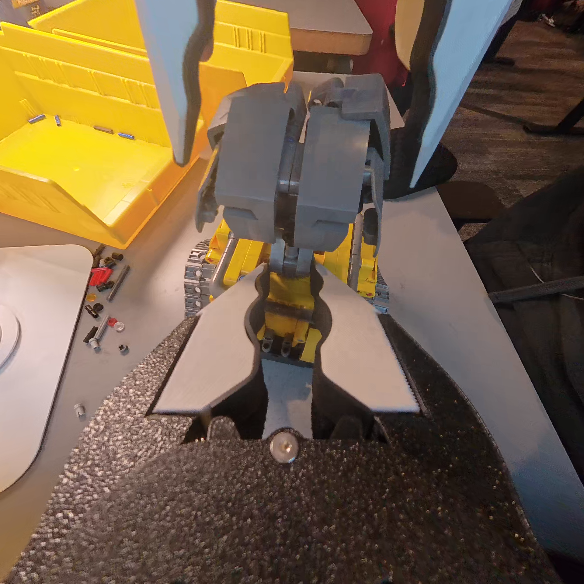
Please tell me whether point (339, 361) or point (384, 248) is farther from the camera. point (384, 248)
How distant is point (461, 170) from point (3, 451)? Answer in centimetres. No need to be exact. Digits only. 213
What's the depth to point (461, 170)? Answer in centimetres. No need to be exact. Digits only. 159
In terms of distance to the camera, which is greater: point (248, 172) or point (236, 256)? point (236, 256)
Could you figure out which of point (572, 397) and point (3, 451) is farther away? point (572, 397)
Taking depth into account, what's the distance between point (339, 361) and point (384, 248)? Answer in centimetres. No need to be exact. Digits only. 27
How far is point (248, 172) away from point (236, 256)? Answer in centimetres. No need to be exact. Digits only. 6
